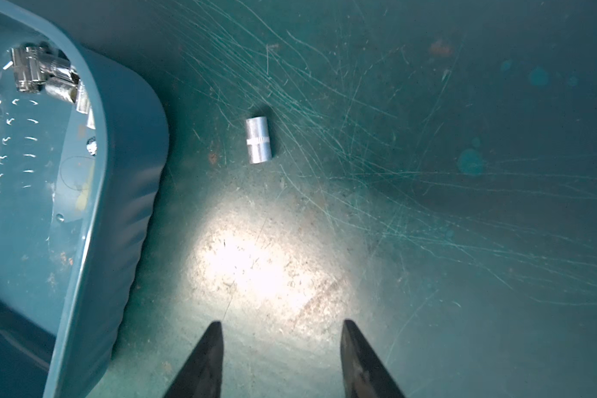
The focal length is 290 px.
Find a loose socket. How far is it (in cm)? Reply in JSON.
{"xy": [258, 145], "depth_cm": 15.8}
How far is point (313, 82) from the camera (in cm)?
15.8
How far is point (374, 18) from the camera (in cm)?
14.7
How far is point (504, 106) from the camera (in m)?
0.138
